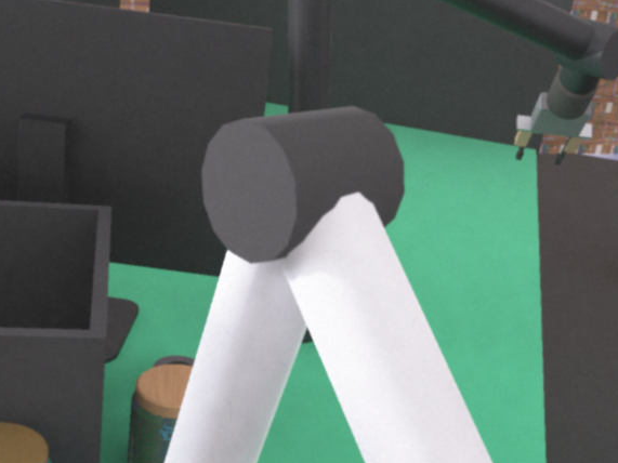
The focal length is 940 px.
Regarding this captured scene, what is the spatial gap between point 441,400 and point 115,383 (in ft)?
2.373

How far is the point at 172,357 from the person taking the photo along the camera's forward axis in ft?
3.750

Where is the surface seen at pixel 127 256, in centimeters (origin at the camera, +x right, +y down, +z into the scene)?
(-22.7, 3.2, 117.5)

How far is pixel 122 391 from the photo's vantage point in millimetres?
1095

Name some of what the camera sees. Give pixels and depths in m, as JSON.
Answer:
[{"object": "monitor", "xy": [44, 109], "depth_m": 1.112}]

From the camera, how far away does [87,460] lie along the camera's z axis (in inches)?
31.47

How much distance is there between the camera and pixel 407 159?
2.137 metres

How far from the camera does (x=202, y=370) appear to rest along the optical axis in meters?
0.563

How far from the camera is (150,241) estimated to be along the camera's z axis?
1.166 meters

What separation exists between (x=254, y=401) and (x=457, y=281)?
0.996 meters

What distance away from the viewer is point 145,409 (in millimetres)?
912

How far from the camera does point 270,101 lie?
2465 mm

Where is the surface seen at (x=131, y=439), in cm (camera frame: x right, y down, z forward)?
(-17.7, 20.8, 93.7)

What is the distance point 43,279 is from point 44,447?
1.095ft
